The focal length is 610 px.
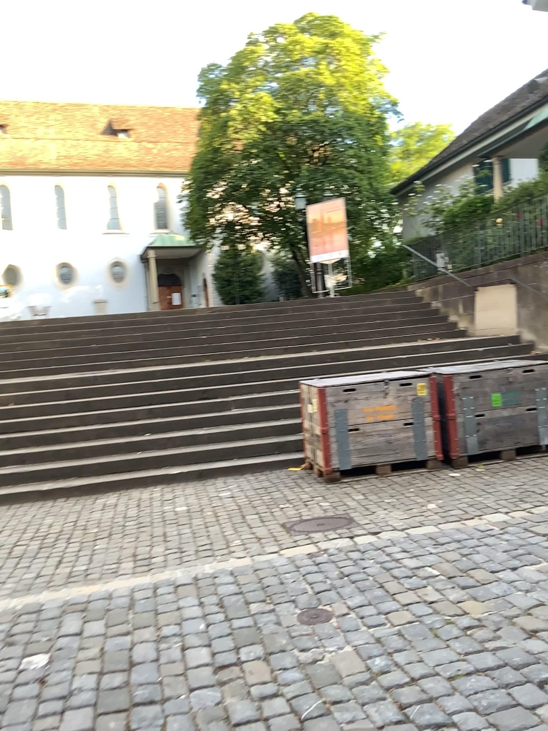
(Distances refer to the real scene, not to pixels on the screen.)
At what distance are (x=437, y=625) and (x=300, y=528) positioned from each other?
182 cm

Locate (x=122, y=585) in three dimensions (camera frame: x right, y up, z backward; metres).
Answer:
(-0.94, -1.43, -3.81)

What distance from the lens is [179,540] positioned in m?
4.58

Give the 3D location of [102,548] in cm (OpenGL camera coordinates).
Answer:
(-127, -143, -454)

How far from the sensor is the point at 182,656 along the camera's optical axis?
281 cm

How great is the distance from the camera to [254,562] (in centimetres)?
398

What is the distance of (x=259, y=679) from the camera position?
2564 millimetres

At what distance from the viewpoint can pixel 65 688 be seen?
262 cm

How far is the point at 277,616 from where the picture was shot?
3145 millimetres

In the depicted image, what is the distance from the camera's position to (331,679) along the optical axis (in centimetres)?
251

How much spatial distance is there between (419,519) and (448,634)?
5.79 ft

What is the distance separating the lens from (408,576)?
3486mm

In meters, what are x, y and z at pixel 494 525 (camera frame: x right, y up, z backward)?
(1.53, -1.16, -4.21)

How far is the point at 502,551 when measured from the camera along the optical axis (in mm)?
3732
